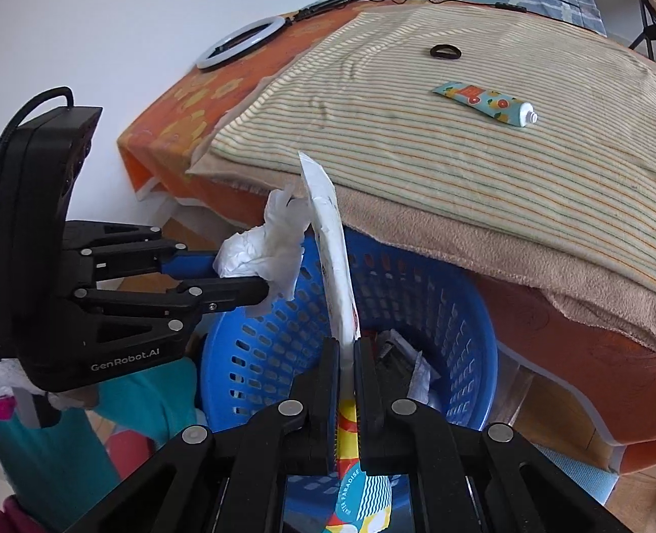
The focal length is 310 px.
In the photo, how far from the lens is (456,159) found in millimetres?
217

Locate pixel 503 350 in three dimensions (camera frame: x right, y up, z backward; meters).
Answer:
(0.202, -0.098, -0.311)

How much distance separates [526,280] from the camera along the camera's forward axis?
0.158m

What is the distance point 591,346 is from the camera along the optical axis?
170 millimetres

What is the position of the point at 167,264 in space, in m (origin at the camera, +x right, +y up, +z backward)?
(-0.098, 0.001, -0.172)

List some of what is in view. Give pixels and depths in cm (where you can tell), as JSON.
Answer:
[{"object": "flat white wrapper", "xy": [333, 244], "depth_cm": 12.8}, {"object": "basket", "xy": [434, 305], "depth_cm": 30.7}, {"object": "ring light", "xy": [242, 42]}]

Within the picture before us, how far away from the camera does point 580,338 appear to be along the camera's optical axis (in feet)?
0.577

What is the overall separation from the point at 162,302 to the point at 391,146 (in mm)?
209

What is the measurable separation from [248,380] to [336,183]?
0.219 metres

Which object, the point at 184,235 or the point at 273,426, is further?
the point at 184,235

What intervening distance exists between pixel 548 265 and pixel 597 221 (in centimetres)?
6.2

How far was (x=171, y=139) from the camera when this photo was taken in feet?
1.461

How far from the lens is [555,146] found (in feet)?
0.625

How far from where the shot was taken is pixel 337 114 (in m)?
0.292

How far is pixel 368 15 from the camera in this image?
0.455 meters

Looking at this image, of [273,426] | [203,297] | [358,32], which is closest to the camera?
[273,426]

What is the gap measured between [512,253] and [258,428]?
0.568ft

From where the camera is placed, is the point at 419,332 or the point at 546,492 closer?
the point at 546,492
